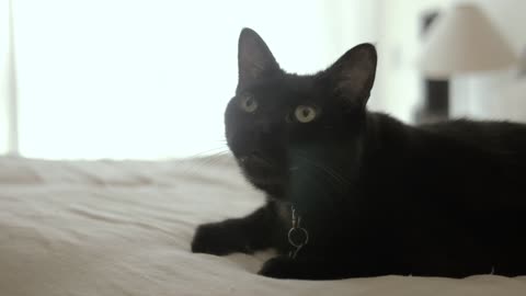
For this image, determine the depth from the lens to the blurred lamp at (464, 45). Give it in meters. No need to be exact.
3.0
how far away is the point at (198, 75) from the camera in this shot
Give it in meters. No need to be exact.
3.2
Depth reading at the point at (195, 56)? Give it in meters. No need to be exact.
3.2
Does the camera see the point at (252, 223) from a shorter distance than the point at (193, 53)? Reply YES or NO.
YES.
